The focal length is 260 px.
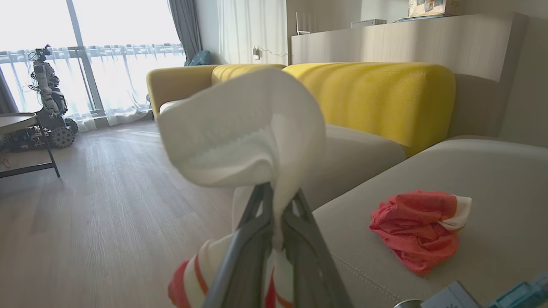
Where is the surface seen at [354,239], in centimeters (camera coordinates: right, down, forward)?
(17.3, 18.5, 54.7)

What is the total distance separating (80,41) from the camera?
298.7cm

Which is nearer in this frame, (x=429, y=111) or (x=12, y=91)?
(x=429, y=111)

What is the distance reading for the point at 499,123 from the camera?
3.931ft

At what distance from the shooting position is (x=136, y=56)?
11.001 feet

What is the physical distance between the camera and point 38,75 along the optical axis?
7.819 ft

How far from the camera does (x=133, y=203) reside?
1438 millimetres

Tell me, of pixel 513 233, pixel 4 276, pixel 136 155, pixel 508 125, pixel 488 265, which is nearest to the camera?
pixel 488 265

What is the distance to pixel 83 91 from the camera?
3.110 meters

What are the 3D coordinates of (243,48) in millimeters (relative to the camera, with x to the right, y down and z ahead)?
(-332, -1129, 2739)

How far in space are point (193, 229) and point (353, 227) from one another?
2.767 ft

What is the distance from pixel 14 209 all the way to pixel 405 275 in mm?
2005

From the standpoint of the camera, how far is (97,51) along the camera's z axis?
310.1 cm

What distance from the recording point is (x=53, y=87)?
8.247 feet

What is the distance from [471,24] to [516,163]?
2.289 ft

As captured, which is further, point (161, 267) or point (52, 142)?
point (52, 142)

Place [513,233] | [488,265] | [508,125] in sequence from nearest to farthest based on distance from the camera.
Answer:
[488,265], [513,233], [508,125]

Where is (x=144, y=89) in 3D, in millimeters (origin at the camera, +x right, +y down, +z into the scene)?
(-1741, -874, 3487)

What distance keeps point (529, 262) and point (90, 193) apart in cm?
196.5

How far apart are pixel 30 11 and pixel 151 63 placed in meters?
1.271

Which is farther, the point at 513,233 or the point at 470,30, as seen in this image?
the point at 470,30

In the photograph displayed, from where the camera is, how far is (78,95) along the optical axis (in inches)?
121.53

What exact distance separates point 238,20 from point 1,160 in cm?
257.1
